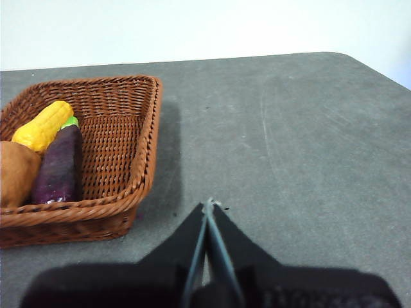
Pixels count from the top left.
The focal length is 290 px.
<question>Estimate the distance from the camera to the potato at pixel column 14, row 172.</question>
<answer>24.9 cm</answer>
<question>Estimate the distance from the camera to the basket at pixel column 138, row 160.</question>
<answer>27.1 cm</answer>
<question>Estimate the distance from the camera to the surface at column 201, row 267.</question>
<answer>10.3 cm</answer>
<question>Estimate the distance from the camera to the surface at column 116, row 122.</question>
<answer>43.6 cm</answer>
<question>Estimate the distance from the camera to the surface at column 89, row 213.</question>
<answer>21.6 cm</answer>
